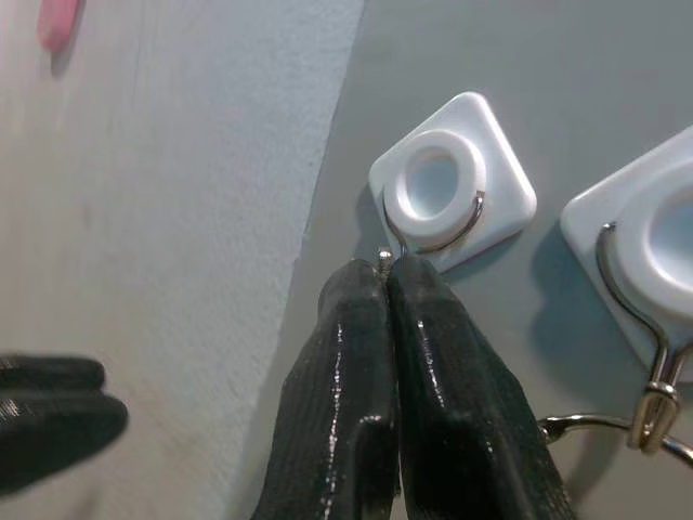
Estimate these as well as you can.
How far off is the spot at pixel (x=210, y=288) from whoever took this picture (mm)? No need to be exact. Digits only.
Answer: 211
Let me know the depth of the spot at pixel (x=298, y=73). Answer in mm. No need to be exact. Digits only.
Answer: 190
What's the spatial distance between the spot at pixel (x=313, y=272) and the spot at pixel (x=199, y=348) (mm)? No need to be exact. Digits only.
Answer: 84
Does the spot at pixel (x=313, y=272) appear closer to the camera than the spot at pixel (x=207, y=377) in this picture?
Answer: yes
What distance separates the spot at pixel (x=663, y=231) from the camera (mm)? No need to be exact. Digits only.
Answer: 87
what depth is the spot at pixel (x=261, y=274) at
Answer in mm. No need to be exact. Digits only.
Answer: 186
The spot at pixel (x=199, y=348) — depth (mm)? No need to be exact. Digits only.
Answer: 211
